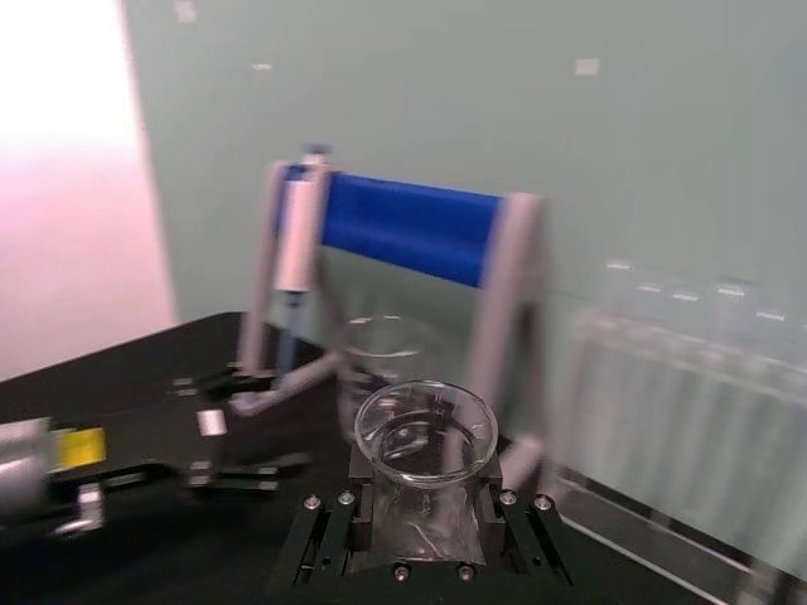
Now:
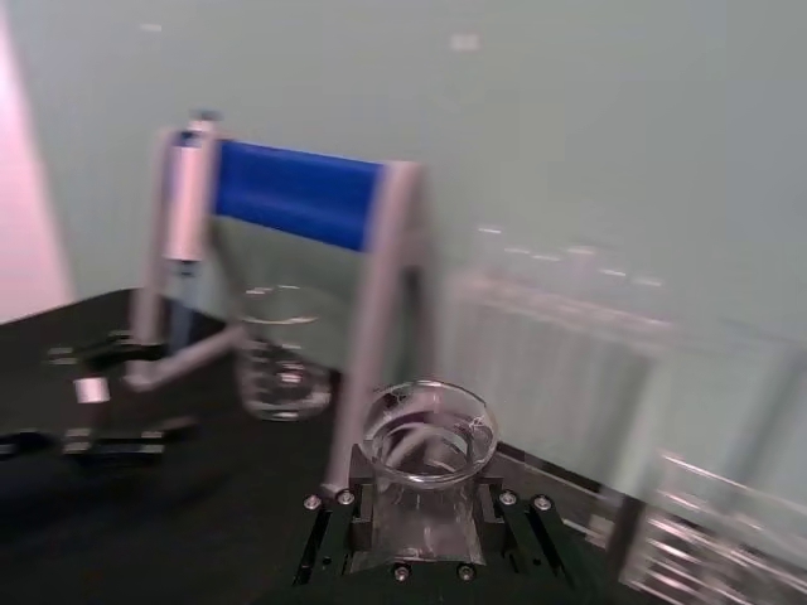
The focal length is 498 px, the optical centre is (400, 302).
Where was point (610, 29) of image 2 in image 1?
[770, 42]
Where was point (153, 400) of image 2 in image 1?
[257, 425]
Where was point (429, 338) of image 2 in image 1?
[541, 377]
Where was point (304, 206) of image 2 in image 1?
[416, 239]
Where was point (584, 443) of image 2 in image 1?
[721, 503]
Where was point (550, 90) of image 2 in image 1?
[689, 112]
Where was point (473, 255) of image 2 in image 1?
[591, 289]
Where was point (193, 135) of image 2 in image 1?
[305, 169]
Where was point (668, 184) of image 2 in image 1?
out of view
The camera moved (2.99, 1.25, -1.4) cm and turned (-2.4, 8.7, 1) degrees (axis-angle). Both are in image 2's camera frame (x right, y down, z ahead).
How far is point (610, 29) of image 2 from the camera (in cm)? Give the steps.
Match in image 1: (770, 42)
Lens distortion: small
Corrected for the turn = (770, 42) rotated by (2.4, -8.7, -1) degrees = (666, 35)
Shift in x = 666 - 610 = 56 px
Pixels from centre = 666 - 400 = 266 px
Depth = (focal length * move right - pixels from centre * move ahead) / shift = (498 * 2.99 - 266 * (-1.4)) / 56 = (1489.02 - (-372.4)) / 56 = 1861.42 / 56 = 33.2 cm
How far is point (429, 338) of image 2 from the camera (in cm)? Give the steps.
Match in image 1: (541, 377)
Lens distortion: small
Corrected for the turn = (541, 377) rotated by (2.4, -8.7, -1) degrees = (463, 352)
Shift in x = 463 - 429 = 34 px
Pixels from centre = 463 - 400 = 63 px
Depth = (focal length * move right - pixels from centre * move ahead) / shift = (498 * 2.99 - 63 * (-1.4)) / 34 = (1489.02 - (-88.2)) / 34 = 1577.22 / 34 = 46.4 cm
